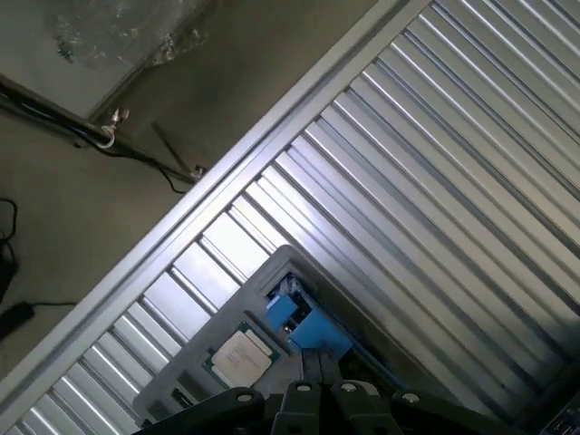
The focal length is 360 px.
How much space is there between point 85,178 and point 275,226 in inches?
43.58

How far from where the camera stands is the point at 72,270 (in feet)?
3.842

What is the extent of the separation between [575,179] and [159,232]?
15.53 inches

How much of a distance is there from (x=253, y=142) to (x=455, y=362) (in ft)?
0.906

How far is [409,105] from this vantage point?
1.113 feet

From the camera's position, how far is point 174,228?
0.336 metres

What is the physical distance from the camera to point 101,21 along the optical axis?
3.306 ft

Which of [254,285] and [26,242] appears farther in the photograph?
[26,242]

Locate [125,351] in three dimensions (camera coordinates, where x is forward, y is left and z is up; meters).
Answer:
(0.328, 0.152, -0.120)

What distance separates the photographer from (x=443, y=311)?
0.326 metres

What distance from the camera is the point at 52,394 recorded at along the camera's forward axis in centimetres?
32.8

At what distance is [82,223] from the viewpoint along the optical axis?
46.61 inches

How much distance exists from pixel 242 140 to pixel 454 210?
21.0 cm

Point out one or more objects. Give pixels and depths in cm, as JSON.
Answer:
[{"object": "small square silver chip", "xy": [240, 356], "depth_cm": 30.8}]

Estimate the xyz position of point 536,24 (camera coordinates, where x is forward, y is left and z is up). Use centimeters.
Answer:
(34.1, -23.9, 19.0)

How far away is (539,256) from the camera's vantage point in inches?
12.89

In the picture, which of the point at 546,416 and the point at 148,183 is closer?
the point at 546,416

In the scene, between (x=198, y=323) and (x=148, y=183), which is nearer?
(x=198, y=323)
